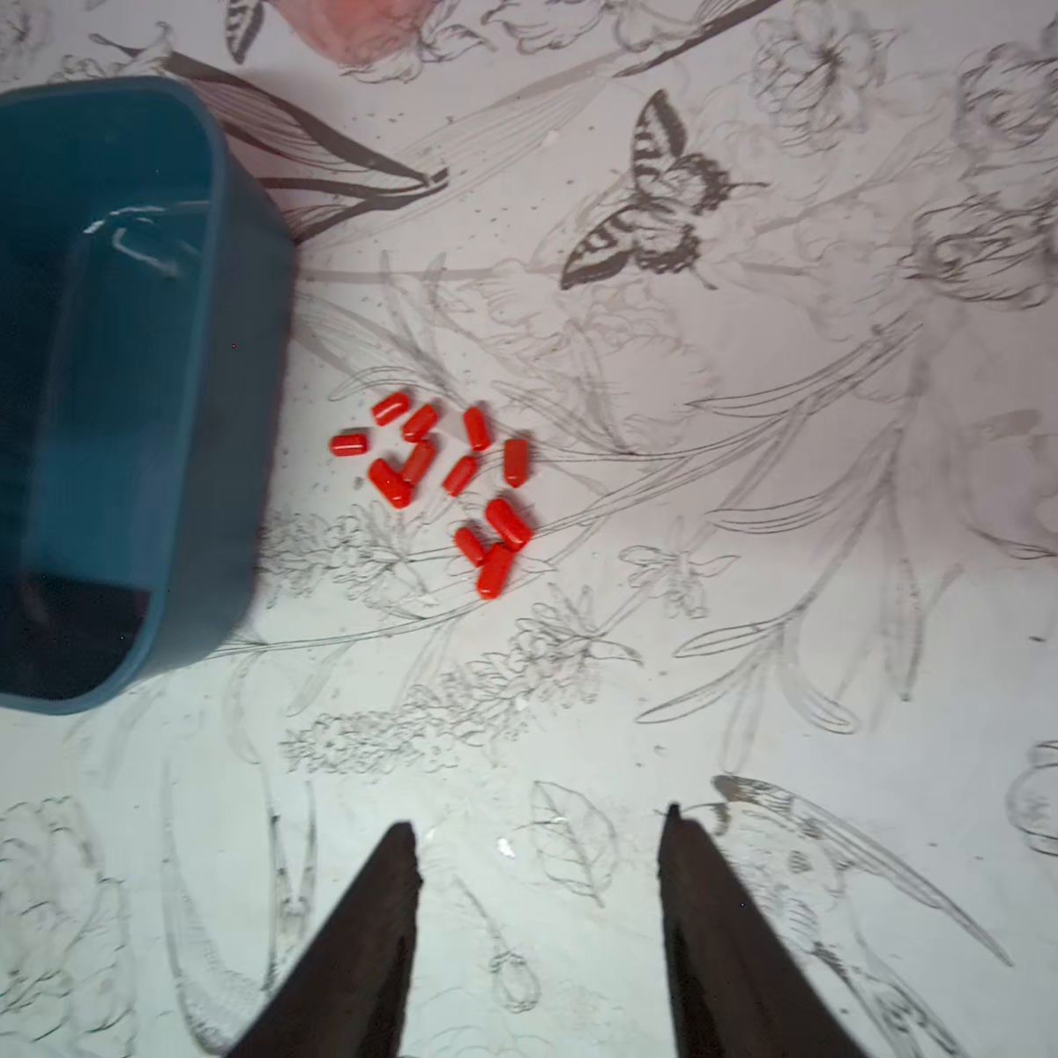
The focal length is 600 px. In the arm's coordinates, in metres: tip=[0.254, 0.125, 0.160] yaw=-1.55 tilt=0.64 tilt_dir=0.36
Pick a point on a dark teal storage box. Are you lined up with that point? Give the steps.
Dark teal storage box: at (89, 354)
Going straight down, the gripper lands at: (634, 703)
Error right in the picture: about -0.291 m
Error up in the picture: about 0.161 m
Picture right, in the arm's axes = (cos(yaw), sin(yaw)) = (cos(-1.55), sin(-1.55)) = (0.021, -1.000)
Picture up, in the arm's axes = (-sin(yaw), cos(yaw)) = (1.000, 0.021)
Move = error right * picture right + error up * picture up = -0.291 * (0.021, -1.000) + 0.161 * (1.000, 0.021) = (0.155, 0.294) m
Target = tip + move = (0.254, 0.125) + (0.155, 0.294) = (0.409, 0.419) m
Length of the move = sqrt(0.155^2 + 0.294^2) = 0.332 m
Lined up (within 0.02 m)? 0.332 >= 0.02, so no
